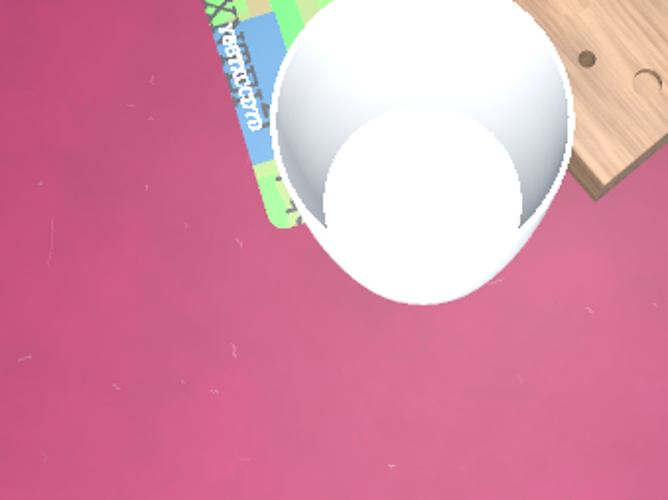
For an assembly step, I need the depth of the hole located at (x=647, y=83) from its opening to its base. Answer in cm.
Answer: 0.9 cm
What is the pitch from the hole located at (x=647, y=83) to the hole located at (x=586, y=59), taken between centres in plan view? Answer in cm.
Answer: 3.5 cm
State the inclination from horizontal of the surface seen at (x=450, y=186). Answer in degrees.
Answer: 0°
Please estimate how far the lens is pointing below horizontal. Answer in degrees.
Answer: 82°
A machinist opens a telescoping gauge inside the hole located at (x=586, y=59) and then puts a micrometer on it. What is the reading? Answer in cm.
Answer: 1.0 cm
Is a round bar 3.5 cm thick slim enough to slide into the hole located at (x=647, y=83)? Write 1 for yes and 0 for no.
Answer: 0
